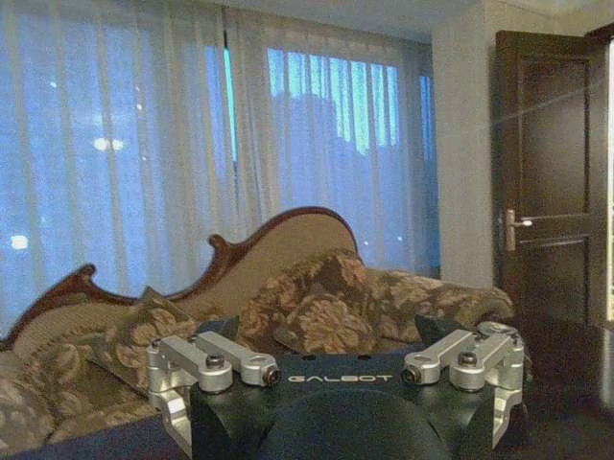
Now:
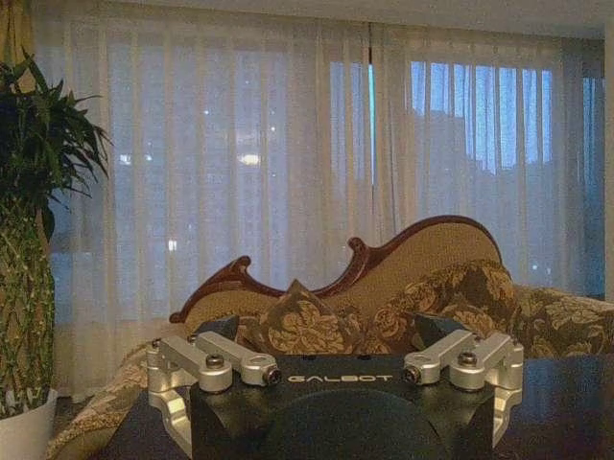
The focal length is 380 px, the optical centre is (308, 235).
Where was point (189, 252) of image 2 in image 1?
[21, 261]
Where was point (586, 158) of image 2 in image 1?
[425, 148]
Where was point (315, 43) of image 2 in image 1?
[162, 21]
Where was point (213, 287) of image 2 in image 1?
[49, 303]
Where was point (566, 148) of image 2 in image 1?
[409, 138]
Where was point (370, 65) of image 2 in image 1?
[226, 50]
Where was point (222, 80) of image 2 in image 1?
[47, 54]
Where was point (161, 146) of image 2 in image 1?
out of view
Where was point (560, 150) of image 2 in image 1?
[405, 141]
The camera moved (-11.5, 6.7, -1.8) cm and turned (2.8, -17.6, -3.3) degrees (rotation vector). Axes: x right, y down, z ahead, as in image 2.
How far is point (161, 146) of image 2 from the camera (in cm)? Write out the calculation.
Match in image 1: out of view, so can't triangulate
Estimated depth ~ 233.9 cm
